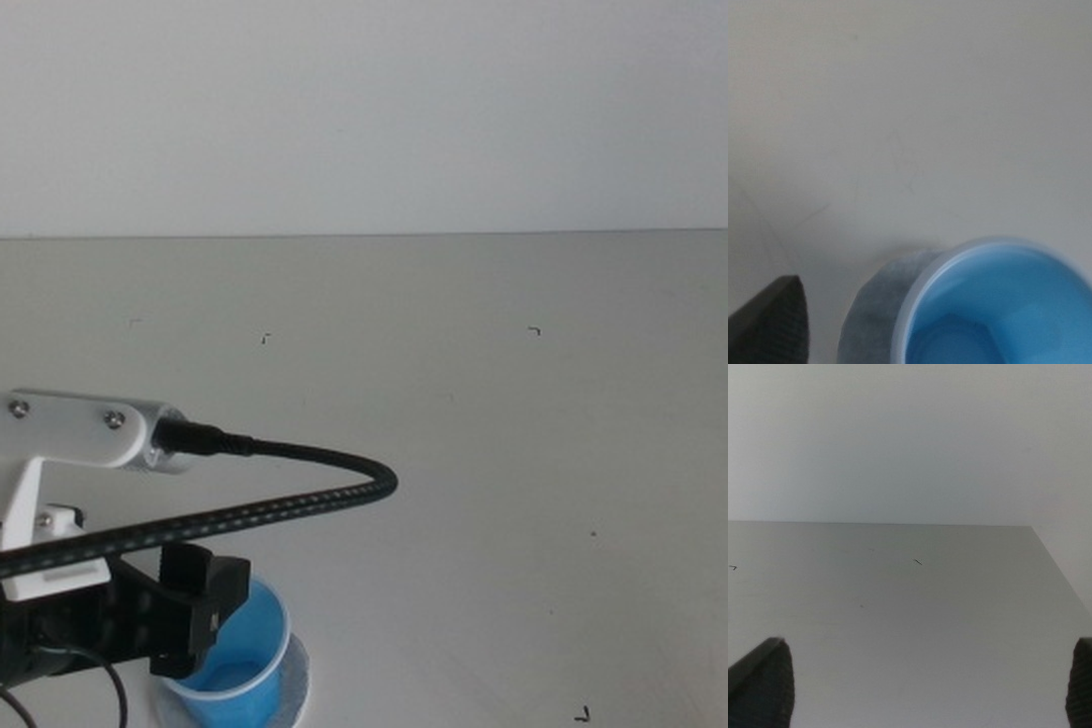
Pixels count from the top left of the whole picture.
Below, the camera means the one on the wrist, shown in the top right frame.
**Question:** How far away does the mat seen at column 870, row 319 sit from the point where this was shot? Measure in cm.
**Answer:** 20.2cm

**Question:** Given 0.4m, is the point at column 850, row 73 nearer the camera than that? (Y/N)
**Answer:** Y

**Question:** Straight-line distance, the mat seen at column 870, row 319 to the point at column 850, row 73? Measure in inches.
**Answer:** 4.8in

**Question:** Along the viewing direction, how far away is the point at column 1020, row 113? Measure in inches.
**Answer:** 10.3in

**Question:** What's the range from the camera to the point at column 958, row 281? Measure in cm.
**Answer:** 18.8cm

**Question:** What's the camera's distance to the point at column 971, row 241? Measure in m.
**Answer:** 0.218m

